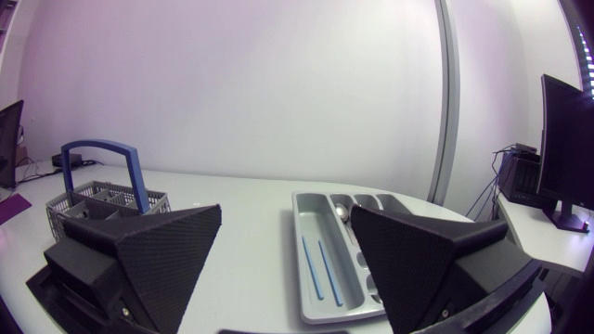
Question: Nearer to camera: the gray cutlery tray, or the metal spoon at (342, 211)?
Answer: gray cutlery tray

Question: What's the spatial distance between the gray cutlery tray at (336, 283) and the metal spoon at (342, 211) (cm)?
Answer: 23.7

